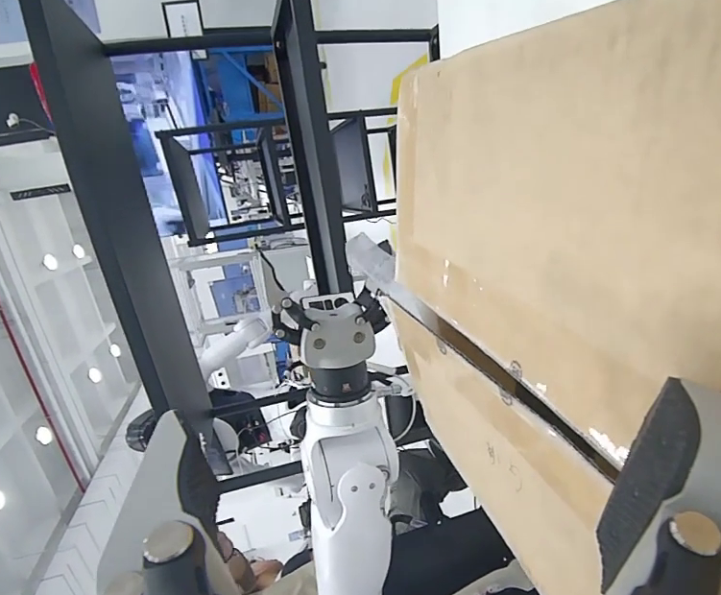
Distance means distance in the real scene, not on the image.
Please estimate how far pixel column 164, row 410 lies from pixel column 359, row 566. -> 42.7 cm or so.
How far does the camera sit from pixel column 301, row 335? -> Somewhere near 45.7 cm.
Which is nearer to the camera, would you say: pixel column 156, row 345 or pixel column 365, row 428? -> Closer: pixel column 365, row 428
